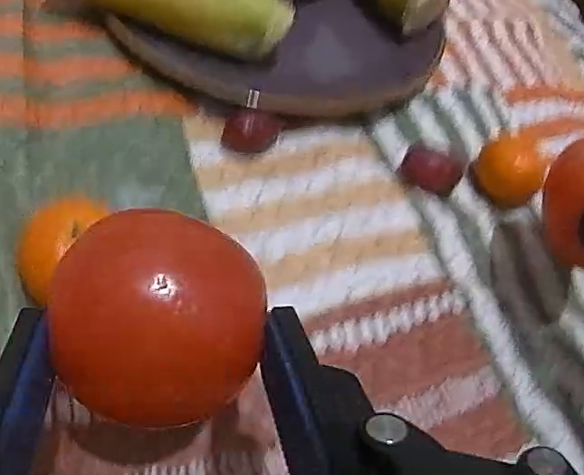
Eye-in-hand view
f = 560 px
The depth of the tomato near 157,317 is 99 millimetres.
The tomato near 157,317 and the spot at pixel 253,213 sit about 119 millimetres from each other.
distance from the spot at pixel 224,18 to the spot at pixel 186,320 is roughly 170 millimetres
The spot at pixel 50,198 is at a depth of 191 millimetres.
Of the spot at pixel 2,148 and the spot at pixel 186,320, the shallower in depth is the spot at pixel 186,320.
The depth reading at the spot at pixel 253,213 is 215 millimetres.
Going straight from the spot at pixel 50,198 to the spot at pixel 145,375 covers 118 millimetres.
